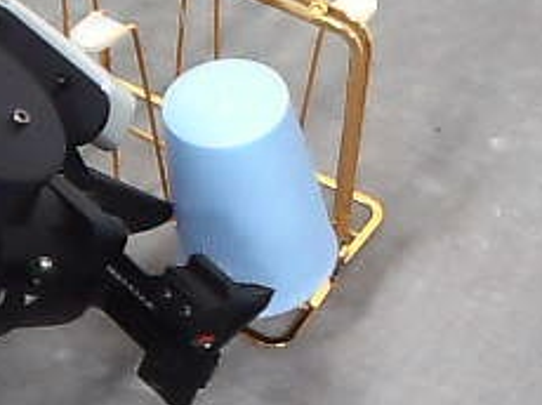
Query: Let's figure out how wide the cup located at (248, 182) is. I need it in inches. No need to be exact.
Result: About 3 in
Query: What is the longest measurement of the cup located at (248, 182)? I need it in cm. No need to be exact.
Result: About 13 cm
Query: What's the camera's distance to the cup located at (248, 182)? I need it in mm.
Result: About 461 mm
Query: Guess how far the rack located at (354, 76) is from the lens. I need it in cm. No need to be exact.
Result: About 49 cm
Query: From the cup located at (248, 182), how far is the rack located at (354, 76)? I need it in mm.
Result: About 74 mm
